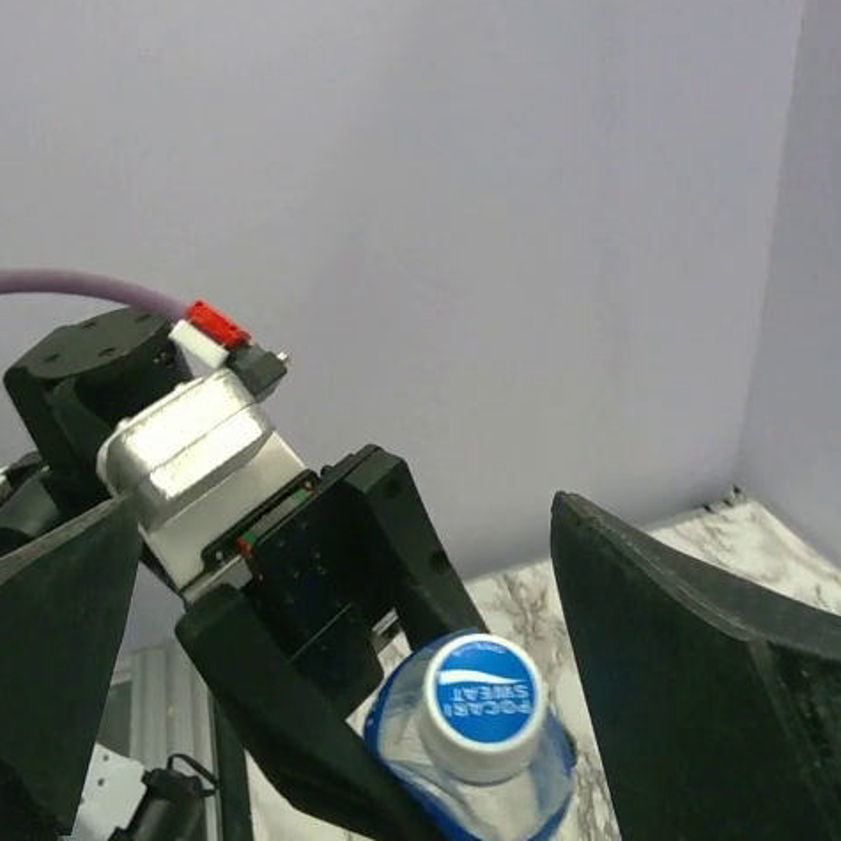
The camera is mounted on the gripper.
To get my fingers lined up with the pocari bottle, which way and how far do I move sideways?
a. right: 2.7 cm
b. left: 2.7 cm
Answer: a. right: 2.7 cm
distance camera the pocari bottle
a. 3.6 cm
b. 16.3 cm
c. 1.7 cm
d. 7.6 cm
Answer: b. 16.3 cm
